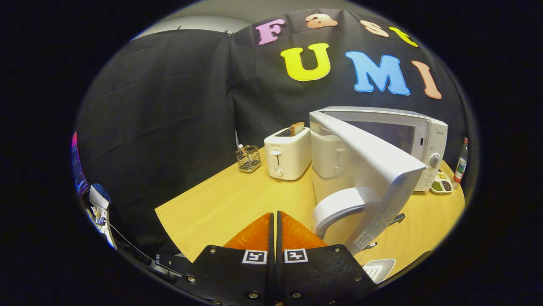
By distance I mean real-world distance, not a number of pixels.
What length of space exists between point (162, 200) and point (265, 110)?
94.0cm

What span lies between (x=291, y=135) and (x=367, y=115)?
10.32 inches

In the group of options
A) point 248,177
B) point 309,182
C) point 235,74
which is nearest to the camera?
point 309,182

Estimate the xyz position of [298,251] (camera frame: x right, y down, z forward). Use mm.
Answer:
(14, 65, 65)

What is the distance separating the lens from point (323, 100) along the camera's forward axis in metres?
0.679

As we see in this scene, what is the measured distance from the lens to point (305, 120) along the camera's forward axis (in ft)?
2.547

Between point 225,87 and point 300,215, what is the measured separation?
0.979 m

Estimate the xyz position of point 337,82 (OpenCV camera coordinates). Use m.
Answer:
(0.337, -0.470, 0.589)

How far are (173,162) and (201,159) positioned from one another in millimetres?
191

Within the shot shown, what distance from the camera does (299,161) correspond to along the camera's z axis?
441mm

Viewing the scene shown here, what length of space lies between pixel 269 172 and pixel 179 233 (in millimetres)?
377

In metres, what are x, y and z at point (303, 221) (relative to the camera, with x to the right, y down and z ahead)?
(0.064, 0.167, 0.286)

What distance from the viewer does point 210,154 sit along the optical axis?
0.841 meters

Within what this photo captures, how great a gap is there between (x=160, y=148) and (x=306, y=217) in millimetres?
800

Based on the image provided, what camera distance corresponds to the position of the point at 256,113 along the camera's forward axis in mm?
877

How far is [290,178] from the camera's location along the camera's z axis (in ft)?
1.493

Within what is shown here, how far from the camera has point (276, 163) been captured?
0.449 metres

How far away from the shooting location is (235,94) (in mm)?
864

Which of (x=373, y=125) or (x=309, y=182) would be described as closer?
(x=373, y=125)

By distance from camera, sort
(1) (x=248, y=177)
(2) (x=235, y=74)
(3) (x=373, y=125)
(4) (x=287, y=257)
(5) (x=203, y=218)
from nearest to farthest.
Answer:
(4) (x=287, y=257)
(3) (x=373, y=125)
(5) (x=203, y=218)
(1) (x=248, y=177)
(2) (x=235, y=74)

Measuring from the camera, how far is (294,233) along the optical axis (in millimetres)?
96

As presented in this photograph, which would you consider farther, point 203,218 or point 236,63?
point 236,63
